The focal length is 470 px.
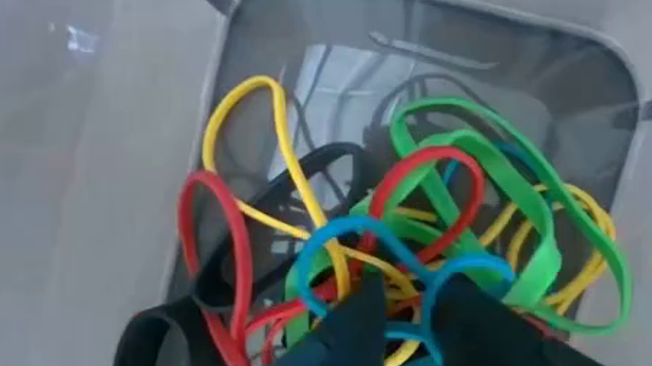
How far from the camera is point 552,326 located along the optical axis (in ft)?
0.373

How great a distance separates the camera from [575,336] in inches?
5.08

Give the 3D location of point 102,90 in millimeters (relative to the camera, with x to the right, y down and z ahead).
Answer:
(-68, -28, 150)

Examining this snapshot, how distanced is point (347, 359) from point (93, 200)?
0.382 feet

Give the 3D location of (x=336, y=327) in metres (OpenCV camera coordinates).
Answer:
(0.002, 0.024, 0.075)

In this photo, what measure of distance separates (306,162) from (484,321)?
0.074 metres

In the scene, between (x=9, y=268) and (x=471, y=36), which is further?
(x=9, y=268)

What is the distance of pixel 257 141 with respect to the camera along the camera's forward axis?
0.465ft

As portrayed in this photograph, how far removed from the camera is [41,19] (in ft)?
0.499

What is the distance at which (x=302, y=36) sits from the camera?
5.48 inches

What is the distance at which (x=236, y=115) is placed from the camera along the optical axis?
0.468 ft

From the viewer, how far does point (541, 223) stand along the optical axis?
11.0cm

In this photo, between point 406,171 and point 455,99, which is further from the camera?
point 455,99

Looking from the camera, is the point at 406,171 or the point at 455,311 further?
the point at 406,171

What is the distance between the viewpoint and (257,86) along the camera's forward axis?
0.140 meters

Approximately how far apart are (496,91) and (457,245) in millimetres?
49

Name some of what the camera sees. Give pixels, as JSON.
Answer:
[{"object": "blue rubber band", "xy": [364, 243]}]

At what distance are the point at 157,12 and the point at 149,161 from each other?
0.045 m
